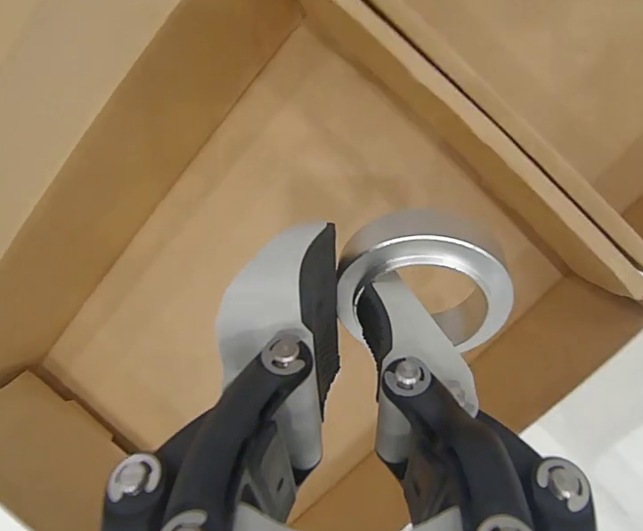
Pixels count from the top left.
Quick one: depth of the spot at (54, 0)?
In this image, the depth of the spot at (54, 0) is roughly 0.277 metres.
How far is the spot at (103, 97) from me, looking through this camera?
The z-distance from the camera to the spot at (103, 97) is 0.193 metres.
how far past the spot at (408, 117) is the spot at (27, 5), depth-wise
In this image, the spot at (27, 5) is behind the spot at (408, 117) by roughly 0.083 metres.
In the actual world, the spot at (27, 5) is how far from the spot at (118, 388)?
From the spot at (27, 5) to the spot at (118, 388) it is 0.285 metres.
